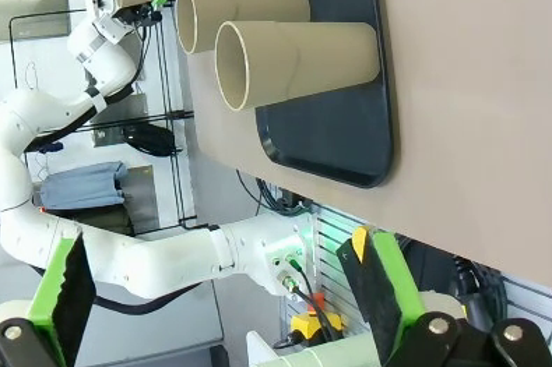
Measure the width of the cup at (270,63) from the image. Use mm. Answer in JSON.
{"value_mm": 71}
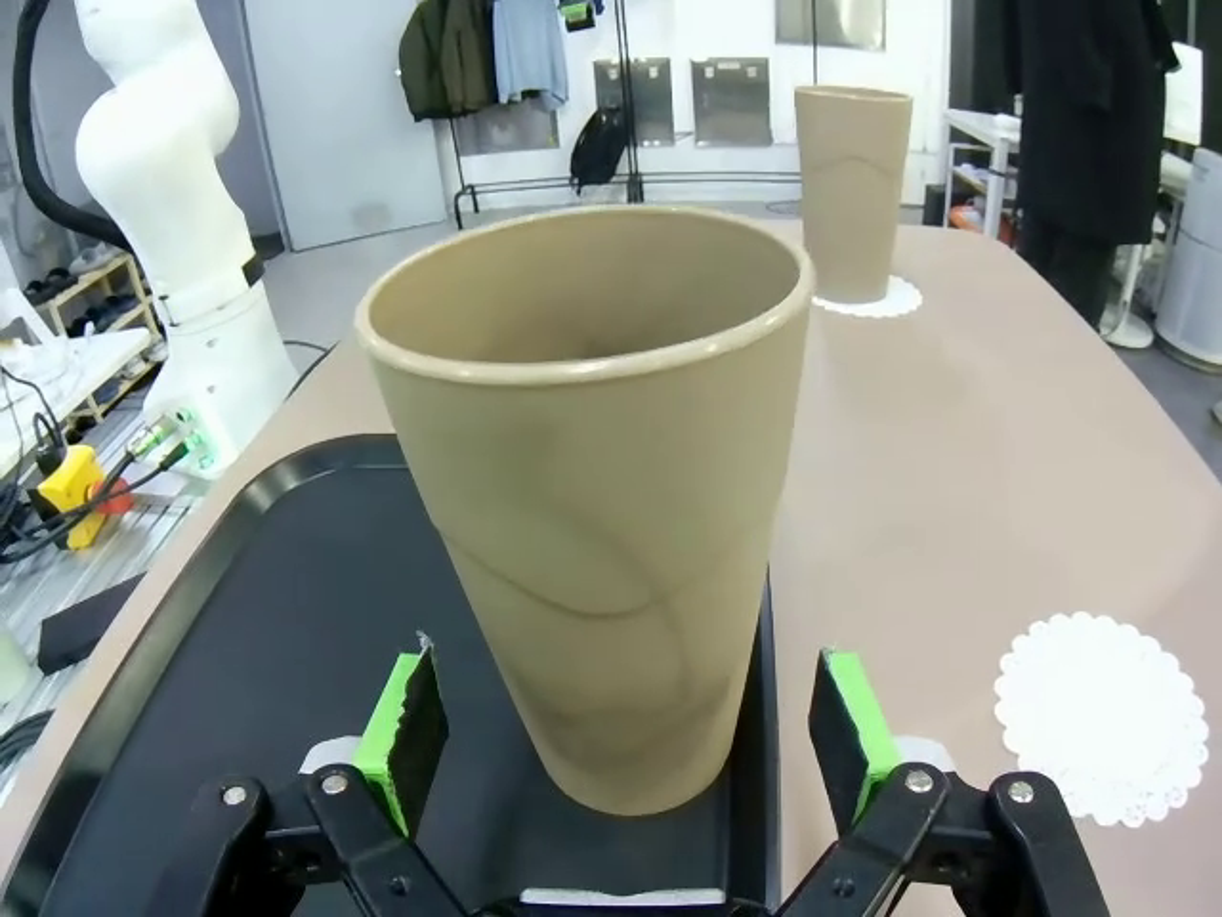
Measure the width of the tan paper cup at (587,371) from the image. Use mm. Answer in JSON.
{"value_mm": 69}
